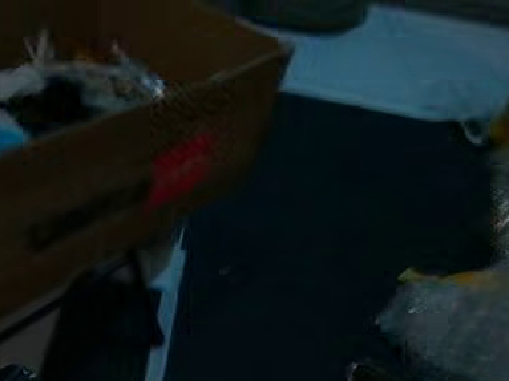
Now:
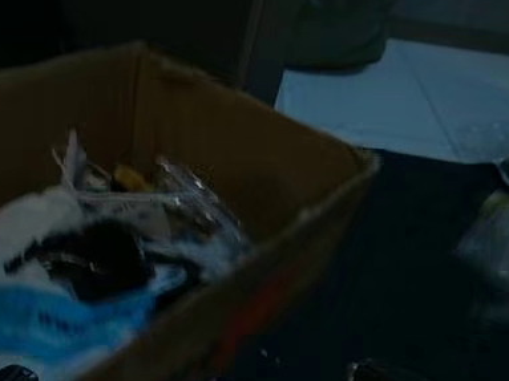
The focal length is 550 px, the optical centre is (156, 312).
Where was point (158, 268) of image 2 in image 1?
[97, 113]
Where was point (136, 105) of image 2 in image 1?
[101, 12]
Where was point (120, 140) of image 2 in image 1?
[87, 45]
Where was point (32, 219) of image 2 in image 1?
[2, 86]
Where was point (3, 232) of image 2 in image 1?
out of view
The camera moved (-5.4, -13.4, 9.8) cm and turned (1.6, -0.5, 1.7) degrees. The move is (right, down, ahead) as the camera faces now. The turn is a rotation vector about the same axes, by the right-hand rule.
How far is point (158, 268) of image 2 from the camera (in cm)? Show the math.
Same point in image 1: (97, 113)
Lens distortion: small
Corrected for the turn = (97, 113) rotated by (-1.6, 0.5, -1.7) degrees = (97, 132)
Parallax in y = 132 − 268 = -136 px
Pixels from centre = 132 − 312 = -180 px
Depth = (focal length × move down − pixels from centre × move ahead) ÷ parallax = (550 × (-13.4) − (-180) × 9.8) ÷ (-136) = (-7370 − (-1764)) ÷ (-136) = -5606 ÷ (-136) = 41.2 cm
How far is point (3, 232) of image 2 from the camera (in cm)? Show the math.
Same point in image 1: out of view, so can't triangulate
Depth ≈ 46.4 cm
